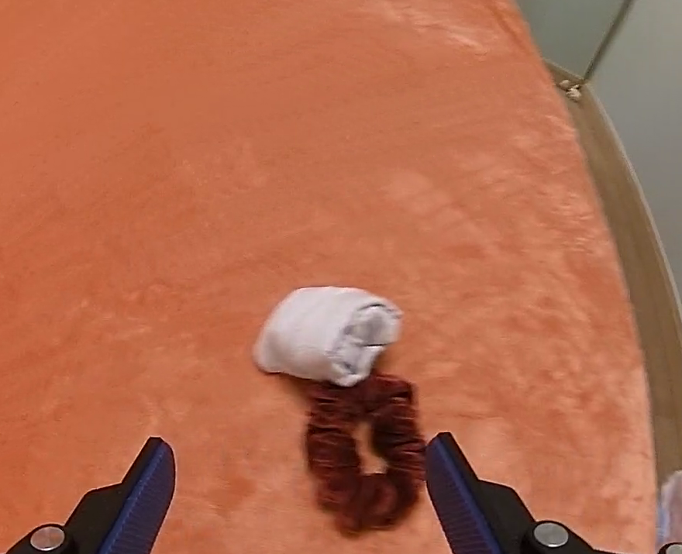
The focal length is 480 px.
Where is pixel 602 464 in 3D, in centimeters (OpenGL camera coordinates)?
(18.8, -12.7, -28.2)

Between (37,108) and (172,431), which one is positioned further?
(37,108)

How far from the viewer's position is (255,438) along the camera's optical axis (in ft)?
0.767

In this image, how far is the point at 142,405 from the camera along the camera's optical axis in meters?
0.225

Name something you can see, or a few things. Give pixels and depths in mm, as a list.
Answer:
- orange bed [62, 161]: 296 mm
- white crumpled wad [331, 338]: 226 mm
- dark red scrunchie [364, 451]: 244 mm

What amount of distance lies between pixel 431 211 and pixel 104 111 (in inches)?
10.66

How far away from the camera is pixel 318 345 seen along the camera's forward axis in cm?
22.6

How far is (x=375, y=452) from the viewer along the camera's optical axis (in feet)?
0.803

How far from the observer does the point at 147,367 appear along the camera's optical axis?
0.778ft

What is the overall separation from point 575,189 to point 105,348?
1.471ft

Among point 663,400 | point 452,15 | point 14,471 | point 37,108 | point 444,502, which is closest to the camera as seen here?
point 444,502

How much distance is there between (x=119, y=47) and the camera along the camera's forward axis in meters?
0.385

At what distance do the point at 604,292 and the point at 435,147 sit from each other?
19.8 cm

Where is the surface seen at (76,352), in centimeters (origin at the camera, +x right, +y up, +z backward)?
(-14.3, -3.9, -22.8)

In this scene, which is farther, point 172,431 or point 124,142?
point 124,142

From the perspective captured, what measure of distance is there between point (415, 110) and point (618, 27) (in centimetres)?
181.3

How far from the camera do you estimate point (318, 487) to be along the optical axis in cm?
22.8

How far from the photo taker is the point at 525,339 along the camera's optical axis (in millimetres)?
319
